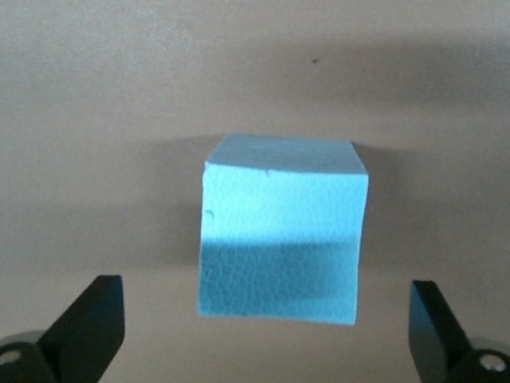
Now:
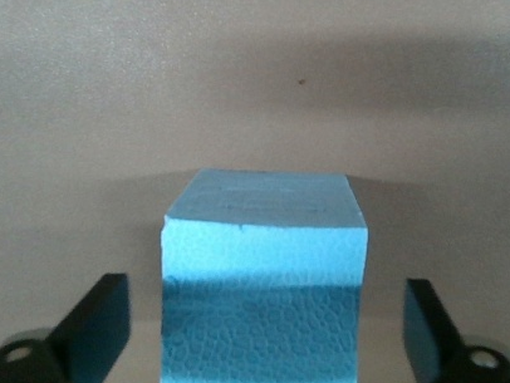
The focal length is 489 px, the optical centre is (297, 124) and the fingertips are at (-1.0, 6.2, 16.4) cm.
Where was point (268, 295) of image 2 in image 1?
[288, 228]
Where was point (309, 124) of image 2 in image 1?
[320, 98]
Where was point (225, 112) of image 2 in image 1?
[249, 86]
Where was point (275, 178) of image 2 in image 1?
[291, 142]
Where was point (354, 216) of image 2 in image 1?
[358, 167]
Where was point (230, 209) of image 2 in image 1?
[256, 160]
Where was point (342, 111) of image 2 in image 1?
[348, 87]
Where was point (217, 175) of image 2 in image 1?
[243, 137]
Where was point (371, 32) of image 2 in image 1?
[375, 19]
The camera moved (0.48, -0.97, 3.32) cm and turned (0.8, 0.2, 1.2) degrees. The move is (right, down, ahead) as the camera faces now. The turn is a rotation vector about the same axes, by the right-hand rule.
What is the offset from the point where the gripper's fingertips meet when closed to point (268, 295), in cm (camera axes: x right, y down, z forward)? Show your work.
Match in image 1: (288, 228)
Lens distortion: small
Without the rotation = (288, 228) rotated by (-0.8, -0.2, -1.2) degrees = (289, 235)
Shift in y = 235 - 295 = -60 px
Pixels from centre = 235 - 124 = 111 px
Depth = (focal length × move down - pixels from centre × move ahead) / shift = (489 × (-0.97) - 111 × 3.32) / (-60) = (-474.33 - 368.52) / (-60) = -842.85 / (-60) = 14.0 cm
Right of the camera = (x - centre x) × depth / focal length = (268 - 297) × 14.0 / 489 = -0.8 cm
Down from the camera = (y - centre y) × depth / focal length = (295 - 124) × 14.0 / 489 = 4.9 cm
From the fingertips = (right, down, depth) - fingertips = (-0.8, 4.9, 14.0) - (-1.0, 6.2, 16.4) = (0.2, -1.3, -2.4) cm
Between the fingers? maybe
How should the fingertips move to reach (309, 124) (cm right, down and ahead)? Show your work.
Match in image 1: (320, 98)
Lens distortion: small
Without the rotation = (320, 98) rotated by (-0.8, -0.2, -1.2) degrees = (318, 104)
Shift in y = 104 - 124 = -20 px
Pixels from centre = 104 - 124 = -20 px
Depth = (focal length × move down - pixels from centre × move ahead) / shift = (489 × (-0.97) - (-20) × 3.32) / (-20) = (-474.33 - (-66.4)) / (-20) = -407.93 / (-20) = 20.4 cm
Right of the camera = (x - centre x) × depth / focal length = (309 - 297) × 20.4 / 489 = 0.5 cm
Down from the camera = (y - centre y) × depth / focal length = (124 - 124) × 20.4 / 489 = 0.0 cm
From the fingertips = (right, down, depth) - fingertips = (0.5, 0.0, 20.4) - (-1.0, 6.2, 16.4) = (1.5, -6.2, 4.0) cm
Between the fingers? no
